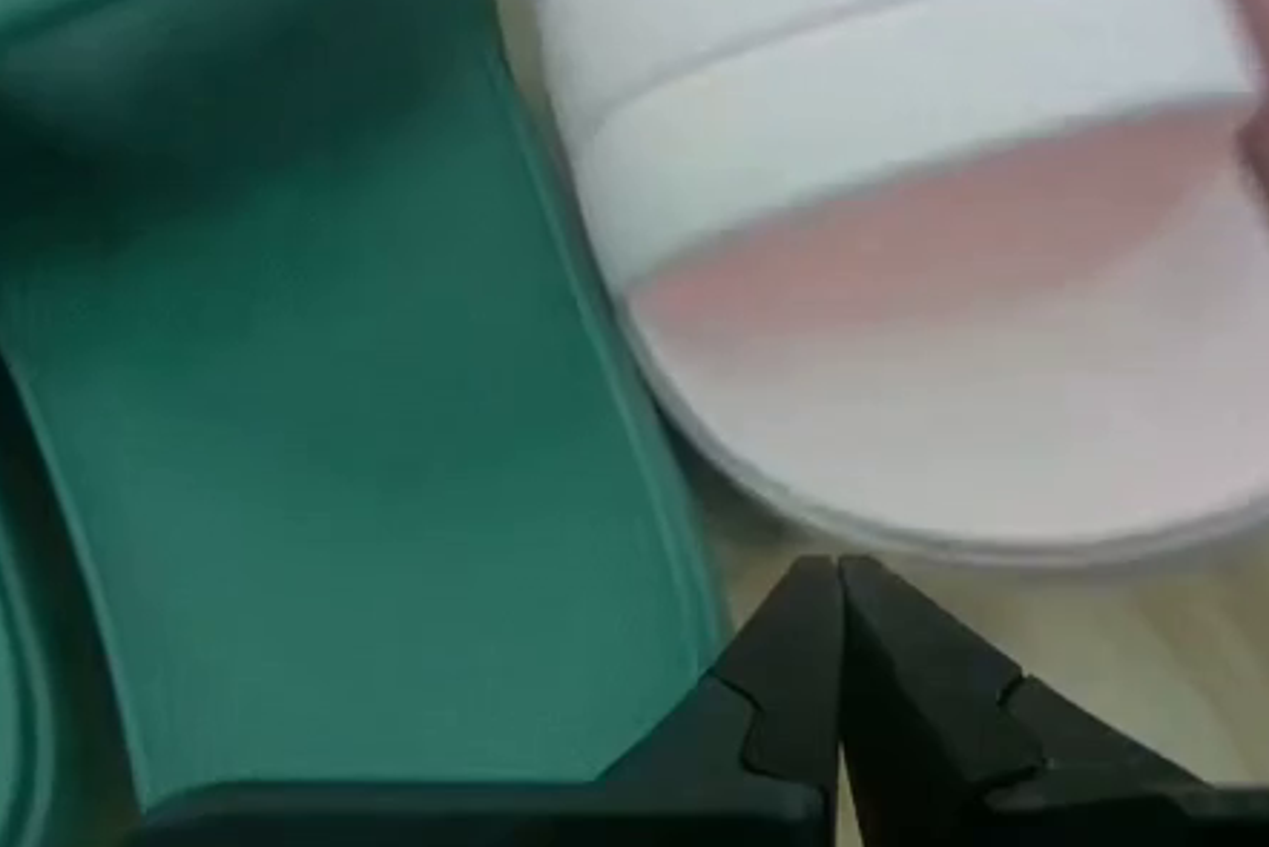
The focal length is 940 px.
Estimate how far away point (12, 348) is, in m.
0.145
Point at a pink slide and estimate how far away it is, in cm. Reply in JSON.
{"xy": [905, 104], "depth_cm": 11.1}
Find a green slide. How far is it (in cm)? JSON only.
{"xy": [190, 170], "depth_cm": 15.0}
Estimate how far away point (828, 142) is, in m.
0.112
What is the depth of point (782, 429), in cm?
12.9
